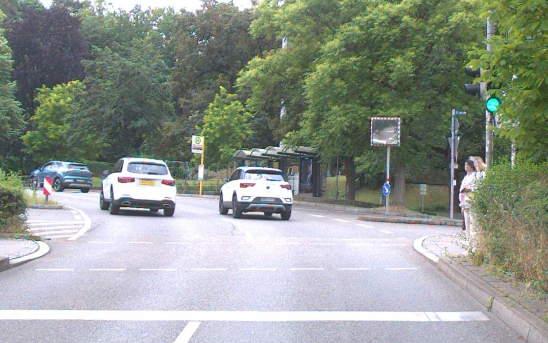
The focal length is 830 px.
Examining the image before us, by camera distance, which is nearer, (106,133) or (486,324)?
(486,324)

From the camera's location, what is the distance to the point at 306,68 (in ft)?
125

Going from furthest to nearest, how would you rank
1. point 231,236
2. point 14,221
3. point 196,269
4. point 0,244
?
point 231,236 → point 14,221 → point 0,244 → point 196,269

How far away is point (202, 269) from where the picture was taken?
1191 centimetres

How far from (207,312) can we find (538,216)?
152 inches

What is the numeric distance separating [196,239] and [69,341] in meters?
9.37

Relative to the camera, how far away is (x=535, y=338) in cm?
711

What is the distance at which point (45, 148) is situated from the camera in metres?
67.3

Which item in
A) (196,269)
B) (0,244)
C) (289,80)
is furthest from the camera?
(289,80)

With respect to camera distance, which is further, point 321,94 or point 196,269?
point 321,94

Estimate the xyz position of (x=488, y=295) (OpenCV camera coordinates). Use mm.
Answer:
(2330, 1283, 8905)

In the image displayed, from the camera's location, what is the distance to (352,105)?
109ft

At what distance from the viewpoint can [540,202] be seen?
9137 millimetres

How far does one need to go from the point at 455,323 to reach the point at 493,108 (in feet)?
17.6

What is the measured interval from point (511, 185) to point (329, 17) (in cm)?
2456

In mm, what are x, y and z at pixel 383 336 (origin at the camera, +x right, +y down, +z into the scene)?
(974, 1401, 7390)

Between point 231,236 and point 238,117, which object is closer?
point 231,236

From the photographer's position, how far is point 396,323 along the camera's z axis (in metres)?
7.93

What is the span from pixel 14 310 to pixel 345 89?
25320 millimetres

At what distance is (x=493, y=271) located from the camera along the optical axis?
10.3 m

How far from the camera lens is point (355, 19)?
109 ft

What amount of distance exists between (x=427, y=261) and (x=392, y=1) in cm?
2318

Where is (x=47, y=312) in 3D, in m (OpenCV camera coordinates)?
(-2.27, 1.34, 8.58)
